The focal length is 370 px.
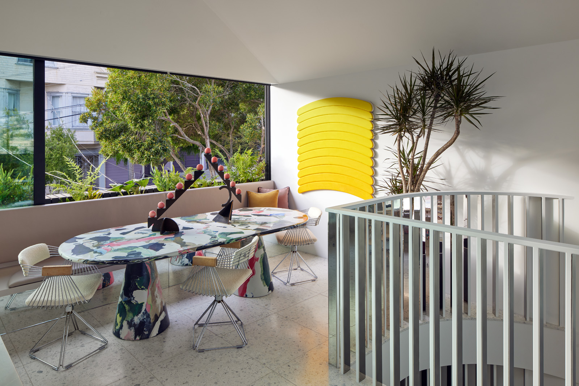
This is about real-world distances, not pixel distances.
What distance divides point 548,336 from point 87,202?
4.80 m

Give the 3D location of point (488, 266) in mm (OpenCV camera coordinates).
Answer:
(2065, 763, 3842)

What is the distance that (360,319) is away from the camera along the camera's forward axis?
2330 millimetres

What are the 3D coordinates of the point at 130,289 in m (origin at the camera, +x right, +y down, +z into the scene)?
(-1.31, 0.80, 3.04)

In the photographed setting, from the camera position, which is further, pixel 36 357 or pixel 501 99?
pixel 501 99

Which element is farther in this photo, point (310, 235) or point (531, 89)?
point (310, 235)

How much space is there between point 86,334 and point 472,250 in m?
3.84

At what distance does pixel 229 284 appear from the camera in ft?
9.98

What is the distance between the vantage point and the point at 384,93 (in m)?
4.63

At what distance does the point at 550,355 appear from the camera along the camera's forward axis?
3264 millimetres

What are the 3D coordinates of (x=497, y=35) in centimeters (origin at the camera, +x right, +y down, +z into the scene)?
(194, -147, 345)

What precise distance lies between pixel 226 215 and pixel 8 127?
2421 mm

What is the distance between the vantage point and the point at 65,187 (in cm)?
431

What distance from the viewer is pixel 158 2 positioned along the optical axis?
165 inches

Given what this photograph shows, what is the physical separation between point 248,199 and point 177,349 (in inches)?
119

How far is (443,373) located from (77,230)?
13.9 feet

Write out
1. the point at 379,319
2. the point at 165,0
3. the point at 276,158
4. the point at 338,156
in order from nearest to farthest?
1. the point at 379,319
2. the point at 165,0
3. the point at 338,156
4. the point at 276,158

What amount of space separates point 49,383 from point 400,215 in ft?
9.03

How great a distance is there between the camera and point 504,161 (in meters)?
3.73

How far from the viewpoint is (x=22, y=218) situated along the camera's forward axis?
3.76 m

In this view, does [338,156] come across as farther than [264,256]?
Yes

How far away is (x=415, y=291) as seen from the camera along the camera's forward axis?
2.07 meters

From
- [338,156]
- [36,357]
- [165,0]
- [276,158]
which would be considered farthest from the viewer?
[276,158]
